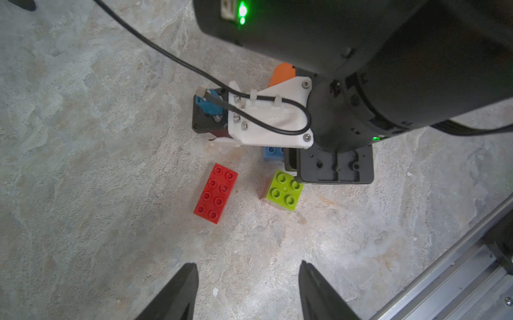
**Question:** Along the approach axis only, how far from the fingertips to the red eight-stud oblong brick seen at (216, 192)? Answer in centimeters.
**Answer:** Around 11.7 centimeters.

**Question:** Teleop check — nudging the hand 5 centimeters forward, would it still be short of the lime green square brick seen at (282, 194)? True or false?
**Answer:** True.

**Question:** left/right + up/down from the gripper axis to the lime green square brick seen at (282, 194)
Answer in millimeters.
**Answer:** Right: 36 millimeters, then down: 26 millimeters.

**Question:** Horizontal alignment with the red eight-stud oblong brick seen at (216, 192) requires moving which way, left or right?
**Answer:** Left.

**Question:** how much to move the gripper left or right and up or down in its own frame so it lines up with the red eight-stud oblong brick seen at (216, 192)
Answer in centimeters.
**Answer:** Left: 4.0 centimeters, then down: 3.4 centimeters.

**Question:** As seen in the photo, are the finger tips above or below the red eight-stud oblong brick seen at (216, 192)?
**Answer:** Below.

